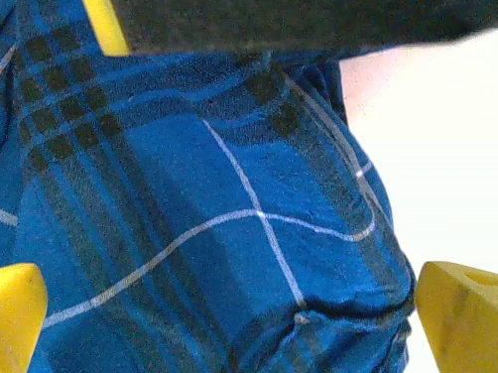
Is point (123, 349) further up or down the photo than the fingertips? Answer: down
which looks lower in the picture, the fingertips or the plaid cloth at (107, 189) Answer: the fingertips
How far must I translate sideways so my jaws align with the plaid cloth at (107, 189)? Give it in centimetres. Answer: 4.3 left
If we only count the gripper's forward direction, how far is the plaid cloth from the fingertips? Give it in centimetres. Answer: 4.7
